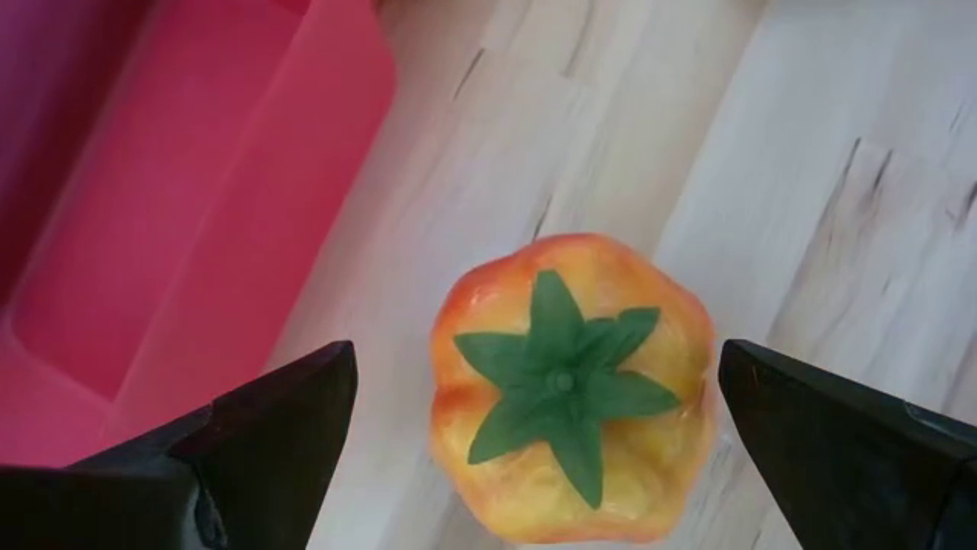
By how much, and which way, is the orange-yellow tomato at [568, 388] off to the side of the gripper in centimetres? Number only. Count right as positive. 0.6
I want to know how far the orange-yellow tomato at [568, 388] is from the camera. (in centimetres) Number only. 10.6
